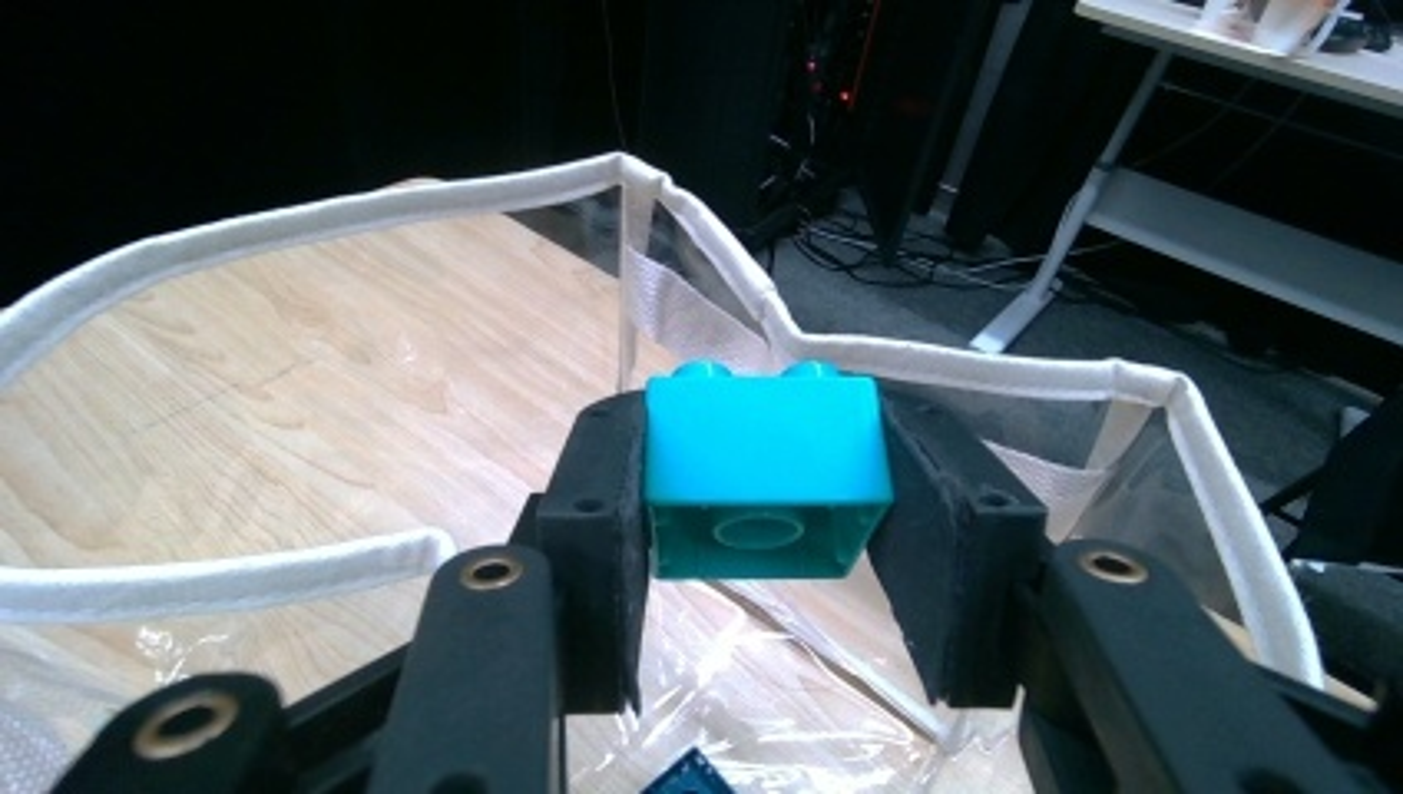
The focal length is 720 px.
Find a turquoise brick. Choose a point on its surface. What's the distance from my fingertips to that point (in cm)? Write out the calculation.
Where the fingertips would meet: at (757, 439), depth: about 11.2 cm
Turquoise brick: at (762, 474), depth: about 9.5 cm
Ahead = object depth - fingertip depth = 9.5 - 11.2 = -1.7 cm
Right of the fingertips: about -0.1 cm
Down from the fingertips: about 0.4 cm
Total distance = sqrt(ahead^2 + right^2 + down^2) = sqrt((-1.7)^2 + (-0.1)^2 + 0.4^2) = 1.7 cm
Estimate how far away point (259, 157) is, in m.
1.272
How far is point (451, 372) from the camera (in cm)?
44.4
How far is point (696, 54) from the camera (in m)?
1.424
